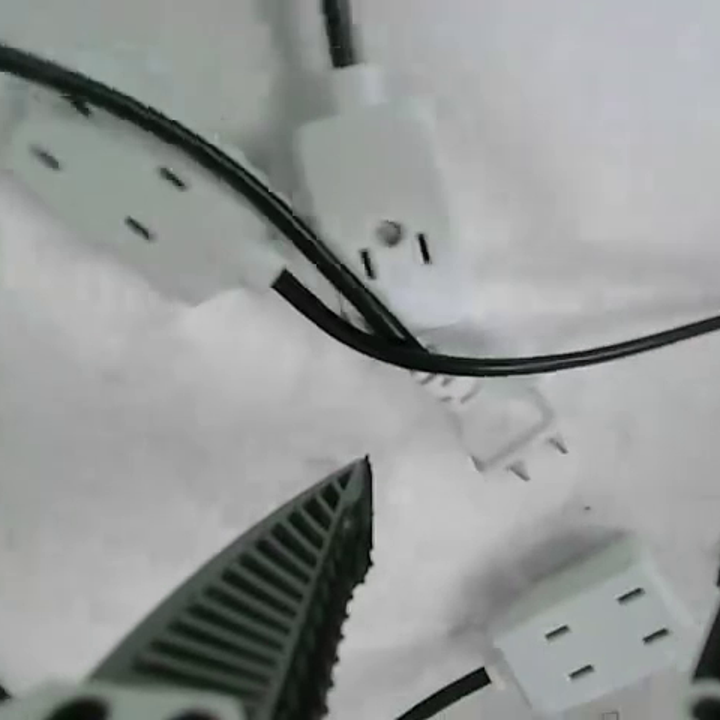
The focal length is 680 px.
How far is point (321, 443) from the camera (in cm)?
18.2
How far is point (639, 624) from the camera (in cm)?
20.0
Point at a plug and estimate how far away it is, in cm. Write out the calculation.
Location: (603, 623)
Endpoints: (512, 676), (671, 590)
Span in pixels = √((671 - 512)² + (676 - 590)²) = 181 px
True span ≈ 5.4 cm
Depth = focal length · true span / span in pixels = 680 · 5.4 / 181 = 20.3 cm
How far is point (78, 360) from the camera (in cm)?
17.1
